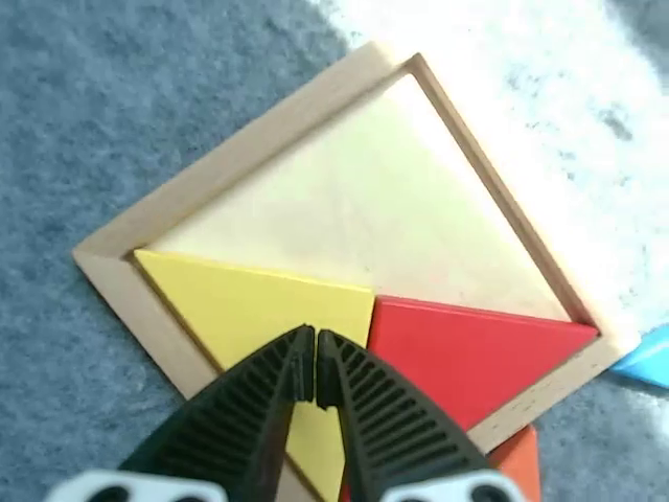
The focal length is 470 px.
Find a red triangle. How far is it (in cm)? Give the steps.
Location: (461, 349)
Edge pixels: (469, 428), (486, 310)
Size in the image = sqrt((486 - 469)**2 + (428 - 310)**2) = 119 px
Real size ~ 3.6 cm
Distance from the camera = focal length * real size / size in the image = 470 * 3.6 / 119 = 14.2 cm
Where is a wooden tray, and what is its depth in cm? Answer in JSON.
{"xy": [226, 160], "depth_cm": 13.2}
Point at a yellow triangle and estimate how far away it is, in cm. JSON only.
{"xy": [247, 304], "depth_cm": 13.4}
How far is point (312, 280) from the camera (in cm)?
13.7
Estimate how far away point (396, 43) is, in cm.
14.1
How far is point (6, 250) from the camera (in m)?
0.136
